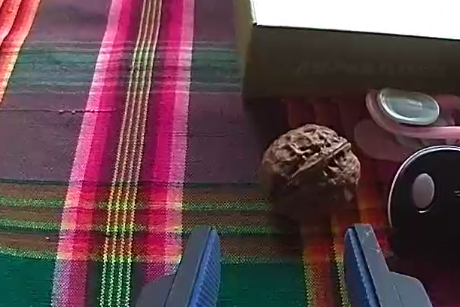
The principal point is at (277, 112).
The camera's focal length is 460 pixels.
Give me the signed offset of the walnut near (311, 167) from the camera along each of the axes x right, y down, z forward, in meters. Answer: (0.009, 0.013, 0.131)
